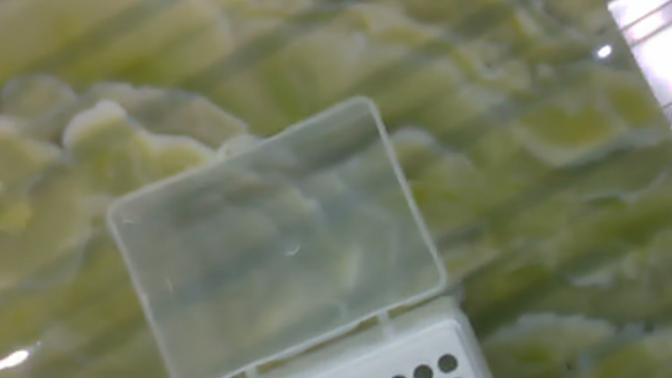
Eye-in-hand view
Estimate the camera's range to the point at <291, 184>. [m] 0.368 metres.
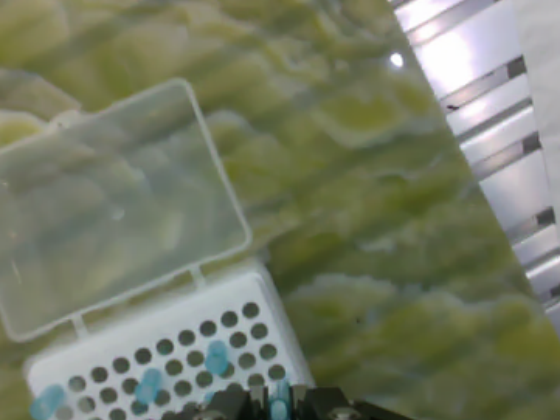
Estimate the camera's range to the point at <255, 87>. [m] 0.364 metres.
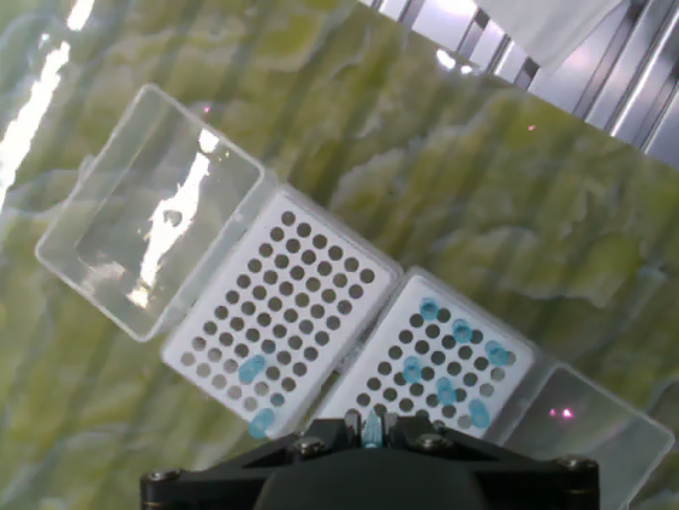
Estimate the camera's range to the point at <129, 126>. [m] 0.408 metres.
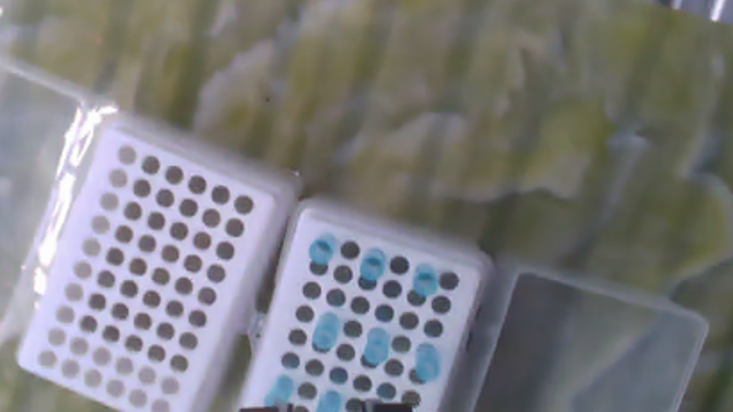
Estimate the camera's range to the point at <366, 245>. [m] 0.300 metres.
